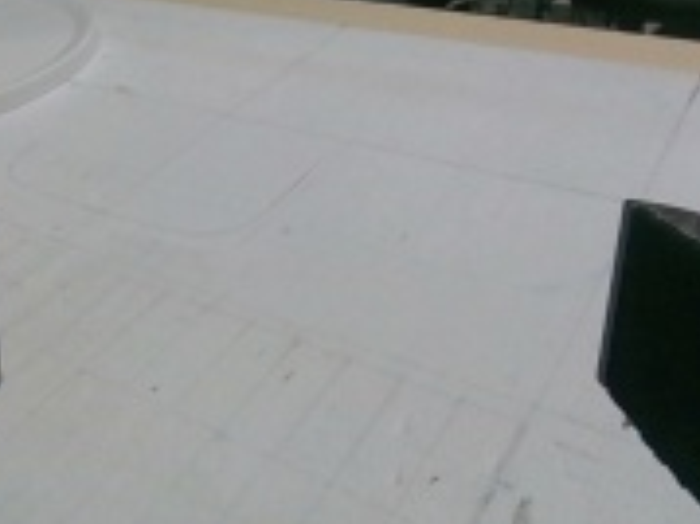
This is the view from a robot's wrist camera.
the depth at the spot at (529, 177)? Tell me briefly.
Approximately 14.9 inches.
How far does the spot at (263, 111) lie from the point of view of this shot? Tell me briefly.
Looks like 17.2 inches.
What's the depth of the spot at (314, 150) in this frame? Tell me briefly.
Looks like 15.9 inches.
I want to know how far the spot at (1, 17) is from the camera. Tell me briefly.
Roughly 21.5 inches.
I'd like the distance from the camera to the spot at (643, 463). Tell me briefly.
Around 10.1 inches.
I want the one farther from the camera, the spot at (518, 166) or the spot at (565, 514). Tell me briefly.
Probably the spot at (518, 166).
